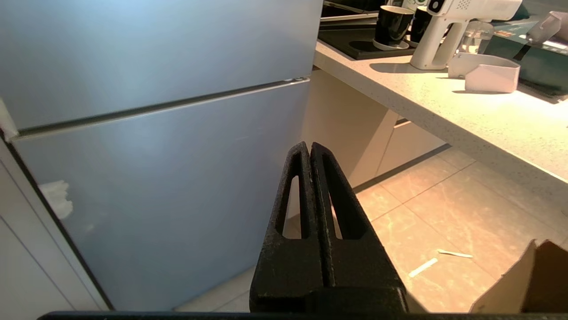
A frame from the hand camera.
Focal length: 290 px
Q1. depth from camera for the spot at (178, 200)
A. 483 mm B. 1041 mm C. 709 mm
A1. C. 709 mm

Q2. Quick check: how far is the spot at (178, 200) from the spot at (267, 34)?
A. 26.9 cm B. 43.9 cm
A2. B. 43.9 cm

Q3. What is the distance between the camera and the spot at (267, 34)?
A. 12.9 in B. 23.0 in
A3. B. 23.0 in

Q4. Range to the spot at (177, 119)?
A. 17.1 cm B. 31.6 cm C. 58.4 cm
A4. C. 58.4 cm

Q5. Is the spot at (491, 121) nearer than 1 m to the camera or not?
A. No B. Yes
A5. B. Yes

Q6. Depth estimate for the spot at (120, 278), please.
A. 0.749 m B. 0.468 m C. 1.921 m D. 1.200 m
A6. A. 0.749 m

